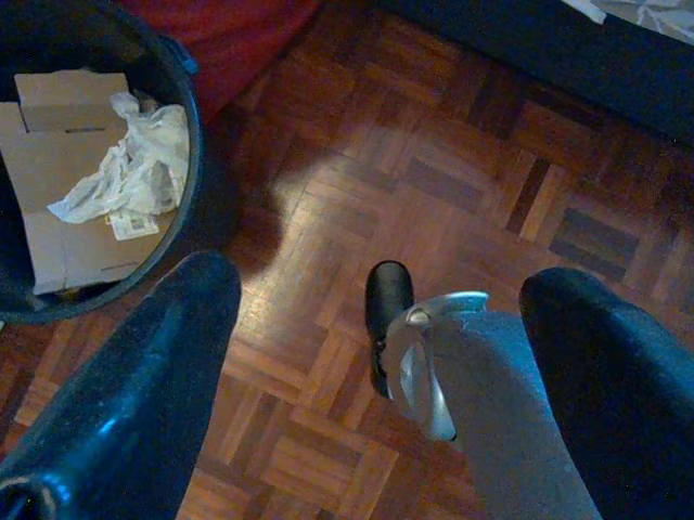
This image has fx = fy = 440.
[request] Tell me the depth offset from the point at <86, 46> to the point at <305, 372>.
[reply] 20.3 centimetres
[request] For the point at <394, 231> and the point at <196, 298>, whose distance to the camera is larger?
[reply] The point at <394, 231>
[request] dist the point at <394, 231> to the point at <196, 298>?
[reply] 59.2 centimetres
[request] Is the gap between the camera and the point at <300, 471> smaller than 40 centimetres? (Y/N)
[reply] N
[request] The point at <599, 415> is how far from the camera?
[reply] 7.2 centimetres
